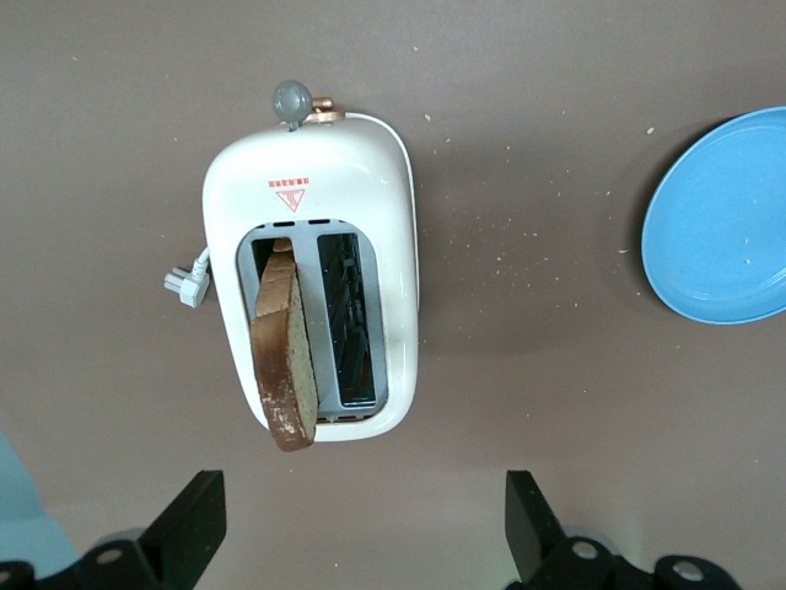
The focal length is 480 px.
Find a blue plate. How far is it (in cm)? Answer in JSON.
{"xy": [723, 221], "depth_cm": 44.2}
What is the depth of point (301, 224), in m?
0.293
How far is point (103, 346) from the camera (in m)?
0.511
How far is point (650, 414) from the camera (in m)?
0.536
